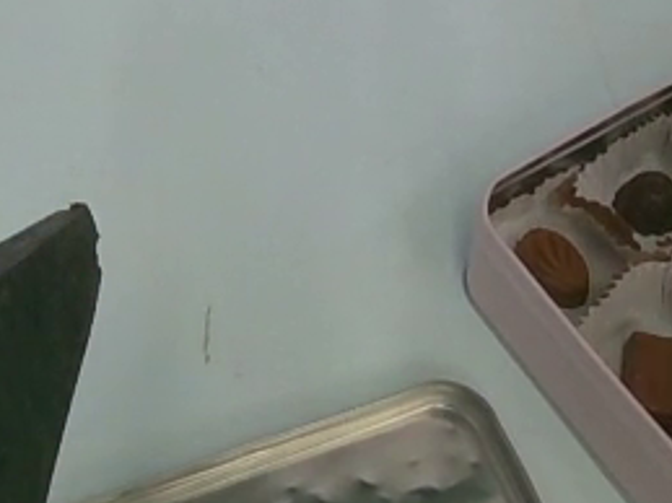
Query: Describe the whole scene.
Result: An open pink tin with brown chocolates in paper cups sits at the right on a pale surface. A shiny metal lid or tray lies at the bottom, and a dark pointed gripper part comes in from the left.
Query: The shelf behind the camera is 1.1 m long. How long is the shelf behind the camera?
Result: 1.1 m
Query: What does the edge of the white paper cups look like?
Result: The paper cups have a jagged, zigzag edge.
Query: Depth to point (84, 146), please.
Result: 0.467 metres
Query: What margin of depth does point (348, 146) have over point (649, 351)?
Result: 0.080 metres
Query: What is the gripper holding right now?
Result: Nothing that can be seen
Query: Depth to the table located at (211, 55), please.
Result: 0.499 metres
